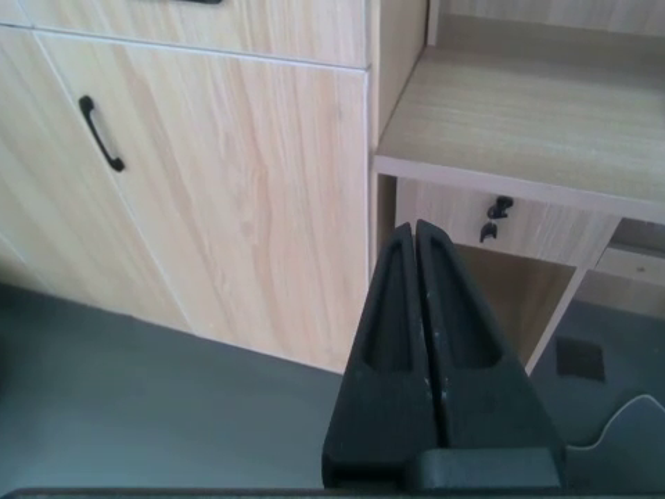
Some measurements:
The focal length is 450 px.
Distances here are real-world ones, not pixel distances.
The distance from the point at [557, 408] to the point at [525, 101] is 69.5 centimeters.
In the depth comparison of the point at [525, 101] and the point at [557, 408], the closer one is the point at [525, 101].
From where the picture was taken, the point at [129, 137] is about 63.1 centimeters away.
